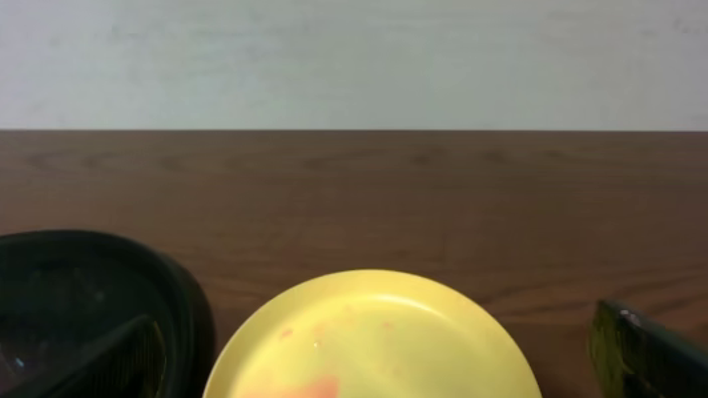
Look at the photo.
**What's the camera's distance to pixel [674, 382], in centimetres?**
7.0cm

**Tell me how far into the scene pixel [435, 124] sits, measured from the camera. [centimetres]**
60.9cm

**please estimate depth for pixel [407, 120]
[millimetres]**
610mm

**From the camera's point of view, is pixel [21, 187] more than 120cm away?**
no

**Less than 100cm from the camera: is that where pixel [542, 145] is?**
yes

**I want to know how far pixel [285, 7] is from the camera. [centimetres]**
54.8cm

